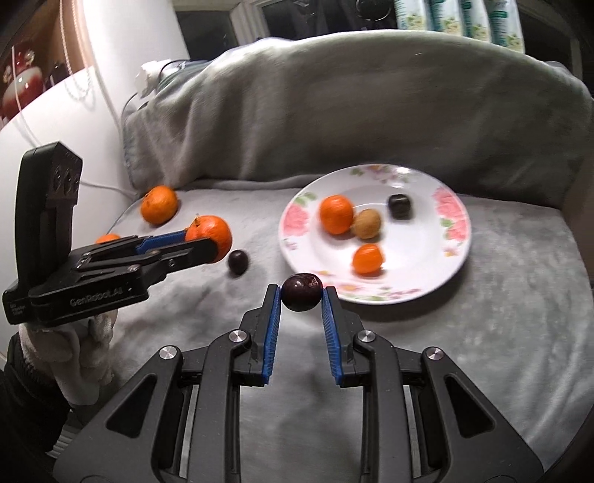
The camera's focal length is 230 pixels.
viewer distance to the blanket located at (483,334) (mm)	119
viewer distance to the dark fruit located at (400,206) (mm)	212
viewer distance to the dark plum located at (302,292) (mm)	114
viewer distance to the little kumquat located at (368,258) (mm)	177
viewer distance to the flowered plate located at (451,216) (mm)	180
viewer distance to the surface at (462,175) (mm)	218
